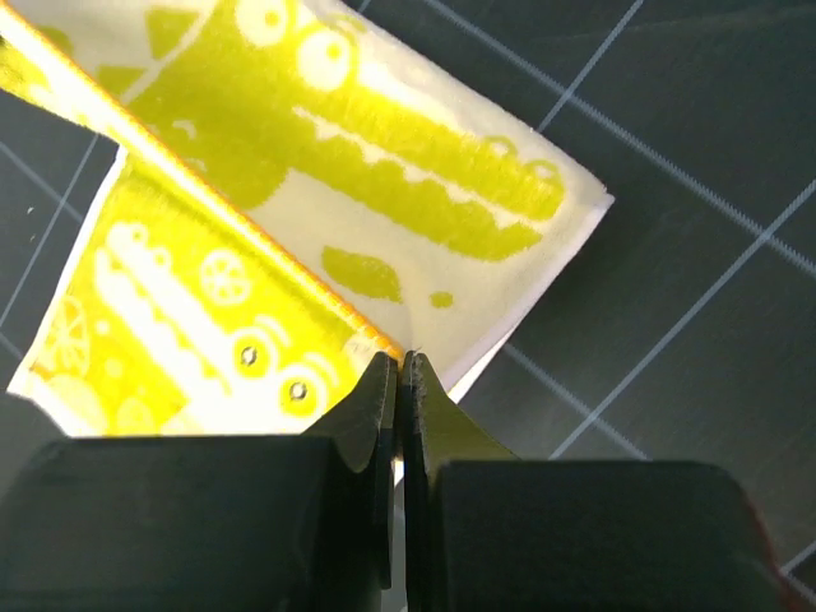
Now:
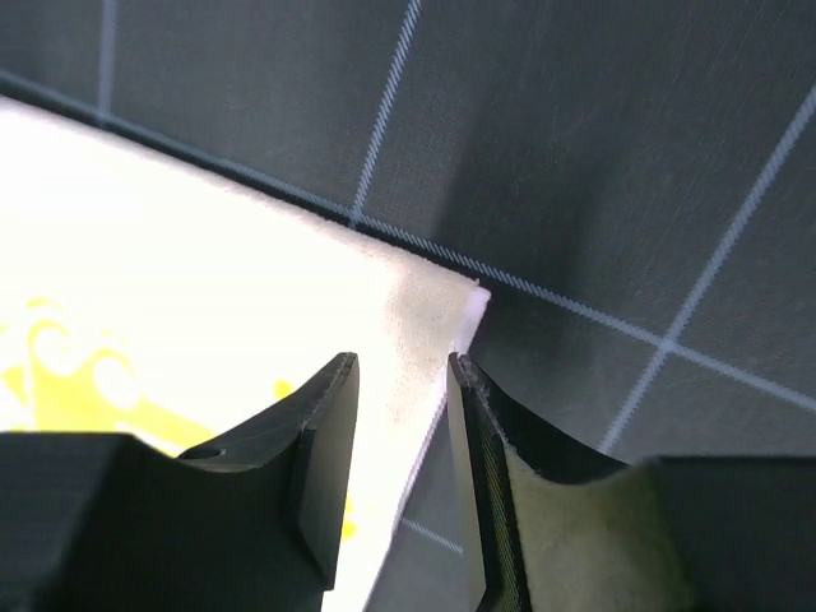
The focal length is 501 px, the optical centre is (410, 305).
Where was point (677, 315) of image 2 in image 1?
[603, 400]
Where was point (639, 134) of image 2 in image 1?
[609, 289]
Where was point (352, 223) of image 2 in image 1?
hidden
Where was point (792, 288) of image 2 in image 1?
[668, 402]
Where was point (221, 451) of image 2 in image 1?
on the gripper
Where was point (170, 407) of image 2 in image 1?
[227, 366]
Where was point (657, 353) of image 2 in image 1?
[585, 420]
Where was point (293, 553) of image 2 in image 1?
on the gripper
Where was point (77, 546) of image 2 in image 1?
on the gripper
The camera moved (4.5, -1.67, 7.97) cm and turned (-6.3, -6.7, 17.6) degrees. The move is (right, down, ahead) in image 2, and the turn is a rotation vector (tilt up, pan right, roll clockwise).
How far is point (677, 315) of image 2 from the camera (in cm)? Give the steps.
Same point in image 1: (603, 400)
Lens distortion: small
With the camera's turn undone = (603, 400) rotated by (6.3, 6.7, -17.6) degrees = (684, 274)
Shift in y = 274 - 315 = -41 px
Pixels from centre = 274 - 305 = -31 px
Depth = (focal length * move down - pixels from centre * move ahead) / shift = (501 * (-1.67) - (-31) * 7.97) / (-41) = (-836.67 - (-247.07)) / (-41) = -589.6 / (-41) = 14.4 cm
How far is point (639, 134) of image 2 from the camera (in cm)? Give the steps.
Same point in image 1: (609, 289)
Lens distortion: small
With the camera's turn undone = (609, 289) rotated by (6.3, 6.7, -17.6) degrees = (659, 158)
Shift in y = 158 - 134 = 24 px
Pixels from centre = 158 - 305 = -147 px
Depth = (focal length * move down - pixels from centre * move ahead) / shift = (501 * (-1.67) - (-147) * 7.97) / 24 = (-836.67 - (-1171.59)) / 24 = 334.92 / 24 = 14.0 cm
